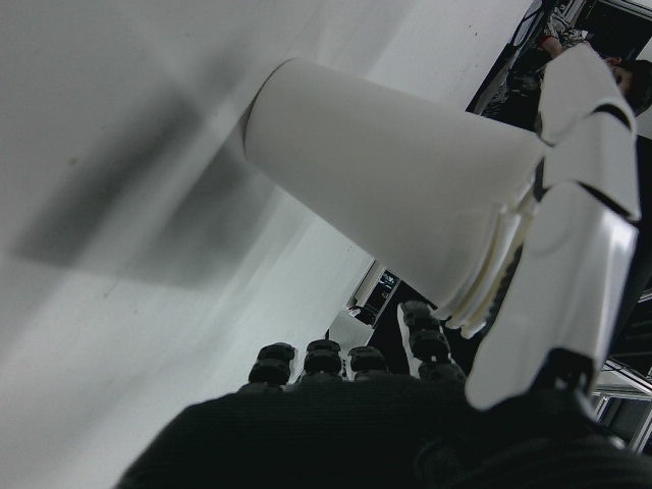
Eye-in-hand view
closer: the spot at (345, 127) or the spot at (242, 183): spot at (345, 127)
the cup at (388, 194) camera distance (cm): 14.6
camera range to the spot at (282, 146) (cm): 17.9
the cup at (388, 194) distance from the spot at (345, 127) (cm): 3.1
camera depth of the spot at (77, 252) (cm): 14.8
